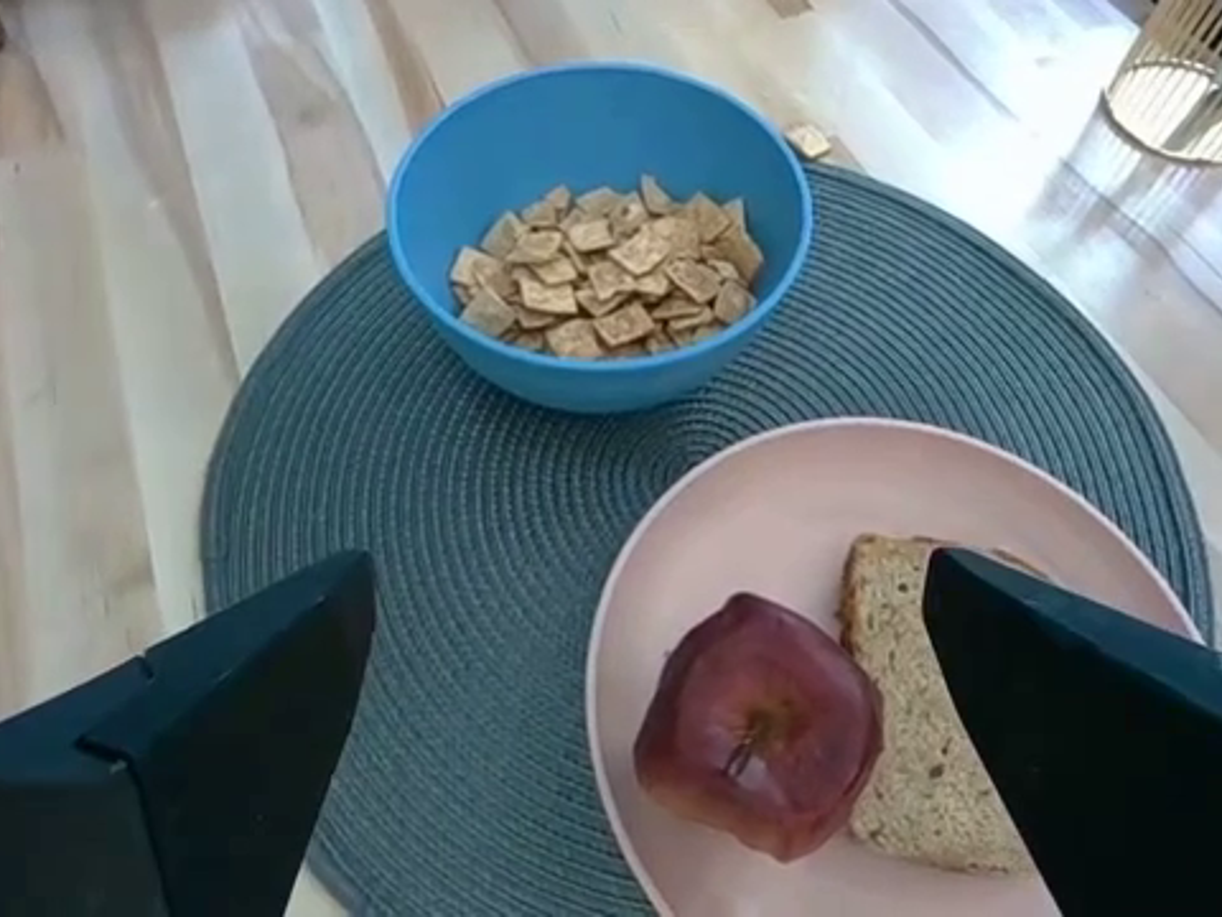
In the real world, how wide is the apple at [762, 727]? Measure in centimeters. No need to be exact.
5 cm
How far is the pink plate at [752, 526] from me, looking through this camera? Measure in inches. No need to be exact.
12 in
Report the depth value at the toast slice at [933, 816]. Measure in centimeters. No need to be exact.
24 cm
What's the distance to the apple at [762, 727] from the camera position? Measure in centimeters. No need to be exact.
20 cm
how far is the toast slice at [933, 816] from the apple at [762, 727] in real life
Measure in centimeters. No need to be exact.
8 cm
